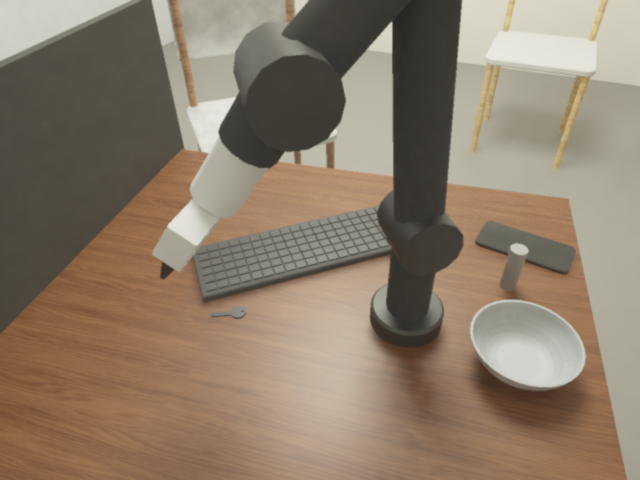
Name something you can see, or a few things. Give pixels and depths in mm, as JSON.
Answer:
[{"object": "key", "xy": [234, 313], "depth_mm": 751}, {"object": "phone", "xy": [537, 245], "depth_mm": 855}]

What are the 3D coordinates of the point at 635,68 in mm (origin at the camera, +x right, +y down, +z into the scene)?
(1892, -1029, 2899)

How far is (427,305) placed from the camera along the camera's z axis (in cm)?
68.6

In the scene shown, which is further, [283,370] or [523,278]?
[523,278]

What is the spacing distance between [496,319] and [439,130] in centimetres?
33.6

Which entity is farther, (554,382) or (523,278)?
(523,278)

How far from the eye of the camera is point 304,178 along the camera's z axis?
3.449ft

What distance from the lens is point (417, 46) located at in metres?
0.443

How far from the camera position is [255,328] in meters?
0.732

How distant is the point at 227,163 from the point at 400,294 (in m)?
0.329

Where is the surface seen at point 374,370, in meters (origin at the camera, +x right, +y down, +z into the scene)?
(0.076, 0.181, 0.671)

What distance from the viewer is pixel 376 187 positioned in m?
1.019

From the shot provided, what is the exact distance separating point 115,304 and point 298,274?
0.975ft

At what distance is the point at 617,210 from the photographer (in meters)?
1.981

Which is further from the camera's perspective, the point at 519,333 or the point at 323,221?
the point at 323,221

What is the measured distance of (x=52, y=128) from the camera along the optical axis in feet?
2.519

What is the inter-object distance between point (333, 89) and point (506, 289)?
530 millimetres

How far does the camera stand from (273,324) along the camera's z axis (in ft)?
2.419
